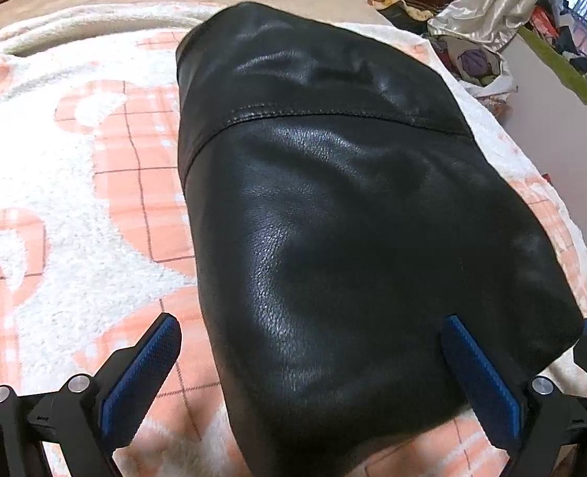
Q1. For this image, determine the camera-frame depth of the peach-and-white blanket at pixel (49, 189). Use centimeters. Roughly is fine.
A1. 19 cm

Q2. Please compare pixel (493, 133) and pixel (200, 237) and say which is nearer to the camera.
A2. pixel (200, 237)

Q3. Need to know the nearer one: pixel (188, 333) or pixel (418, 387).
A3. pixel (418, 387)

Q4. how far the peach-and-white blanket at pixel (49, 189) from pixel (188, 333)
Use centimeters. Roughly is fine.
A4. 15 cm

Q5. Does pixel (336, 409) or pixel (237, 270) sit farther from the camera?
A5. pixel (237, 270)

